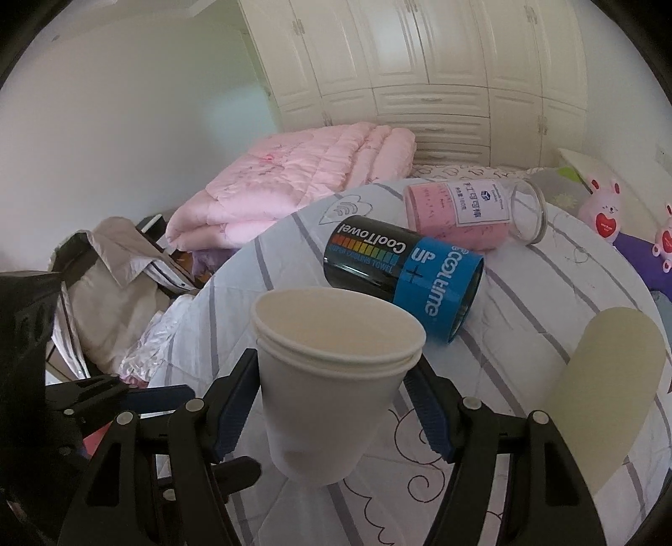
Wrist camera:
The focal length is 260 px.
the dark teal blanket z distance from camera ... Not in the image
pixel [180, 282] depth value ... 76.3 centimeters
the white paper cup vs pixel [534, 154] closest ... The white paper cup
